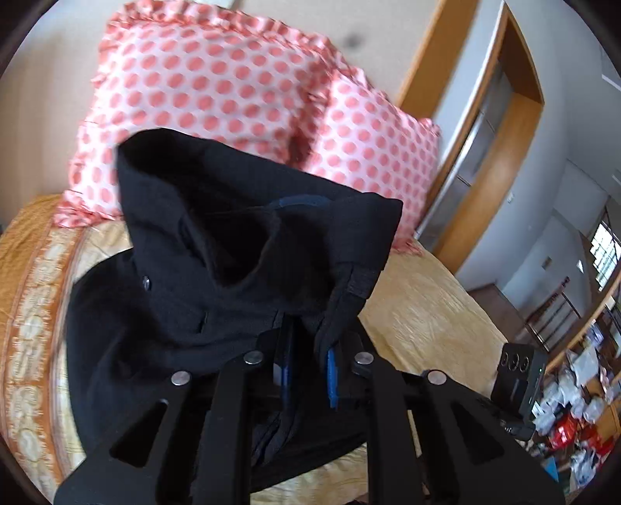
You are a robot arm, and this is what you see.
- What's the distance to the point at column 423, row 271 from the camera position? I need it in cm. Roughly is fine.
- 63 cm
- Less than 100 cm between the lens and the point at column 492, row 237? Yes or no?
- no
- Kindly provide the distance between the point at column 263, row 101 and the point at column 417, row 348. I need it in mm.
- 523 mm
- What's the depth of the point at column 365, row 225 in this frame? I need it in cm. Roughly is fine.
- 10 cm
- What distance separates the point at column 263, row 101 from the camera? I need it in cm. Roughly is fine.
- 37 cm
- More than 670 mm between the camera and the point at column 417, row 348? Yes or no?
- no
